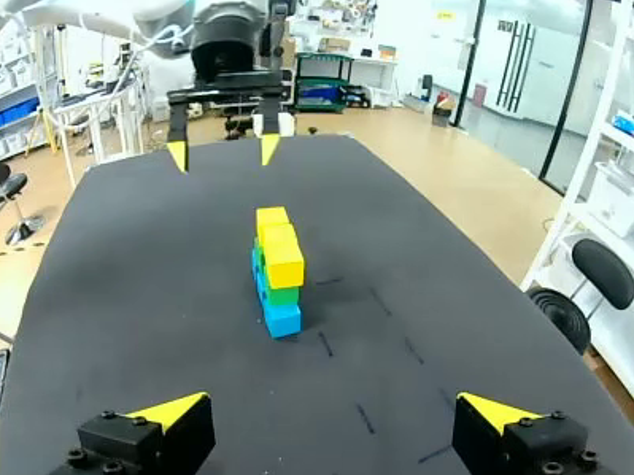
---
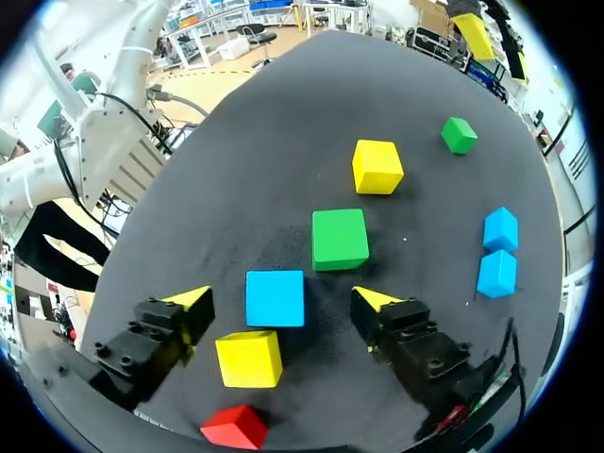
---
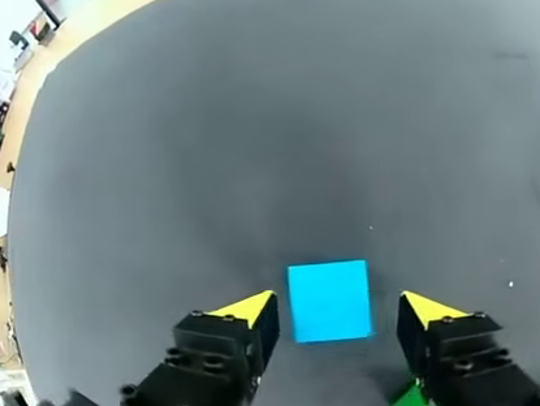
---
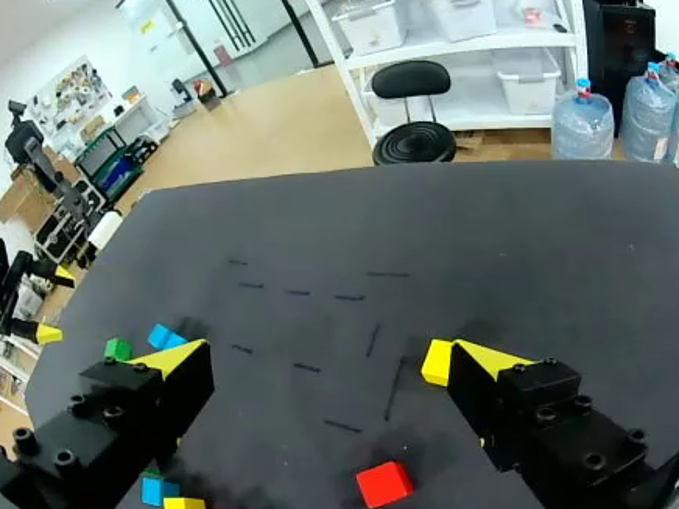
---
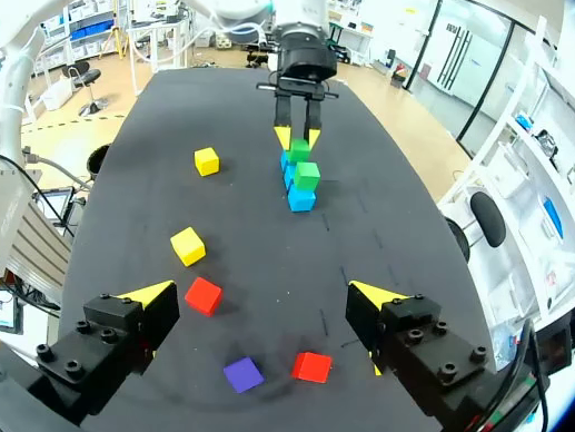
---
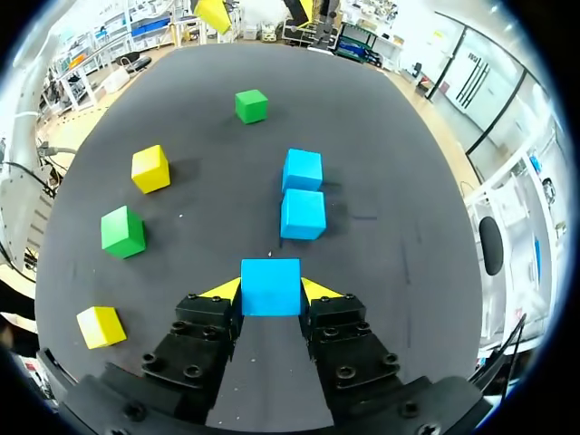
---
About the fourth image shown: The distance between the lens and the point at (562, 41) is 2.9 feet.
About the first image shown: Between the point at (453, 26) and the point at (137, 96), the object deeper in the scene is the point at (453, 26).
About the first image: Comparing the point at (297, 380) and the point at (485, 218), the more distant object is the point at (485, 218).
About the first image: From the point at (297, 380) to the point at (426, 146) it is 11.2 feet.
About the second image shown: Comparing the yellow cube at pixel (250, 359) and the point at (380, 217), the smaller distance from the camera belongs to the yellow cube at pixel (250, 359).
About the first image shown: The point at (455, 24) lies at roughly 12.5 feet from the camera.
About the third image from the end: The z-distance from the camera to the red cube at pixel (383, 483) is 0.6 feet.
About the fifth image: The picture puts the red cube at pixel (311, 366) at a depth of 0.7 feet.
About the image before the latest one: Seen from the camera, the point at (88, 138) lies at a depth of 4.5 feet.
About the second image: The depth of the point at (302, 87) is 0.7 feet.
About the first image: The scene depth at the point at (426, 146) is 10.9 feet.
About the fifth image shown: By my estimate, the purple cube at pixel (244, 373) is 0.6 feet from the camera.
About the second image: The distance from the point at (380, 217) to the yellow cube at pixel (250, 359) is 0.4 feet.
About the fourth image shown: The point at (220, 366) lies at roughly 1.1 feet from the camera.
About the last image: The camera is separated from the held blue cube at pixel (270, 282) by 0.3 feet.
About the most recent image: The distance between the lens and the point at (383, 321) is 0.4 feet.
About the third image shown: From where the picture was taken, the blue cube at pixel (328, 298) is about 0.3 feet away.
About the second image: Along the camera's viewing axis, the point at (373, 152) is 0.4 feet out.
